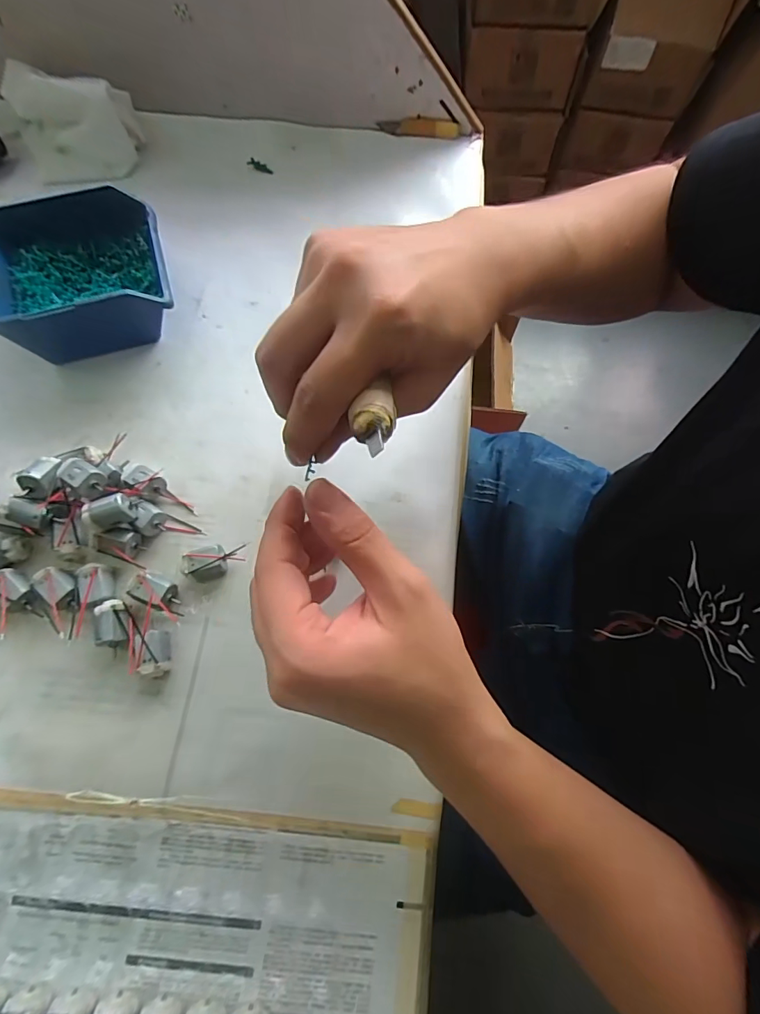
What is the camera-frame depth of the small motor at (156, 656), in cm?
28.3
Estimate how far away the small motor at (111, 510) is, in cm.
29.4
